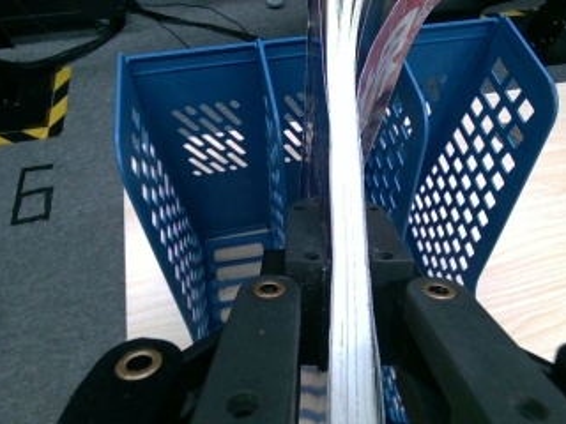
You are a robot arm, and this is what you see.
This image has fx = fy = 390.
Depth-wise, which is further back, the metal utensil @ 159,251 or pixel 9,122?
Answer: metal utensil not found
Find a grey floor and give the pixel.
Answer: 32,265
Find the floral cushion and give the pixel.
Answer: not in frame
